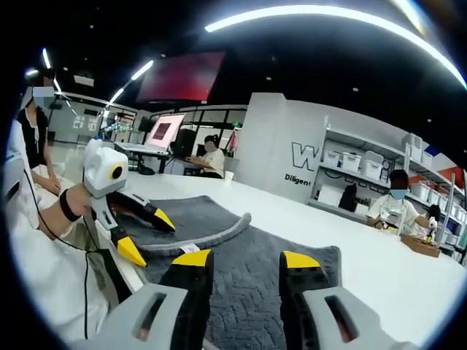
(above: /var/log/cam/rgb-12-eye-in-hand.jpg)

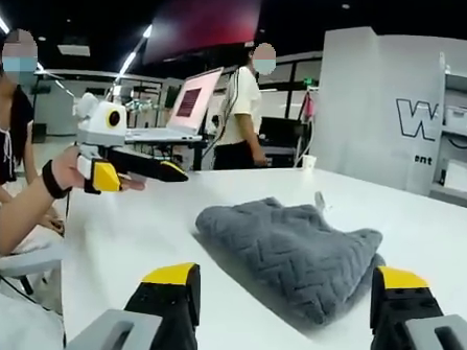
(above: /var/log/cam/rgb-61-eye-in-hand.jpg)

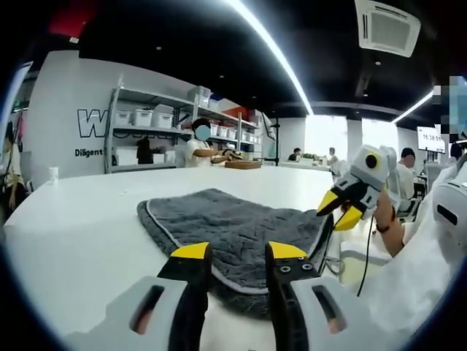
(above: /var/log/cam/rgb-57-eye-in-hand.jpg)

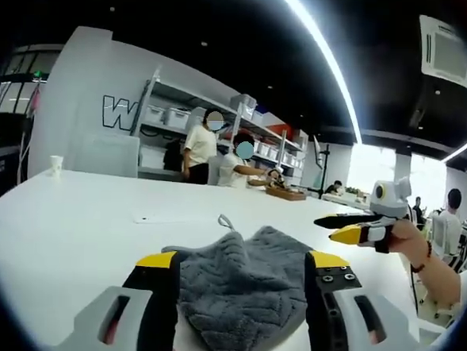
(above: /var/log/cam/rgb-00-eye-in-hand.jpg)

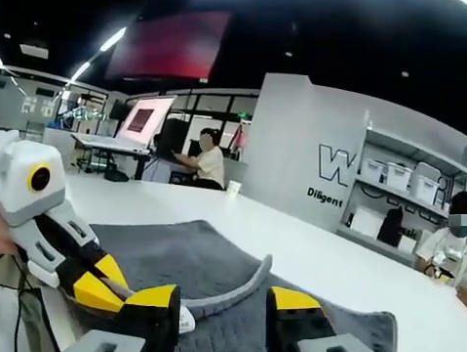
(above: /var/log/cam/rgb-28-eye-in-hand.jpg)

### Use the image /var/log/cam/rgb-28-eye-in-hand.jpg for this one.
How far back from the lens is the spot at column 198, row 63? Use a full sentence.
Relative to the camera, the spot at column 198, row 63 sits at a depth of 0.66 m.

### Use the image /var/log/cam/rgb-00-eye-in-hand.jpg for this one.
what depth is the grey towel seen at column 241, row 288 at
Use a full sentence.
Looking through the camera, the grey towel seen at column 241, row 288 is about 0.14 m away.

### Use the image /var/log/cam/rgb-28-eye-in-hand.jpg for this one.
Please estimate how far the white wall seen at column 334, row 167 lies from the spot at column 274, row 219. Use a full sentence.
The distance of the white wall seen at column 334, row 167 from the spot at column 274, row 219 is about 2.09 m.

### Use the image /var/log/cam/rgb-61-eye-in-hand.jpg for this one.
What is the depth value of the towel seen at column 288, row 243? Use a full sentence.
Seen from the camera, the towel seen at column 288, row 243 lies at a depth of 0.24 m.

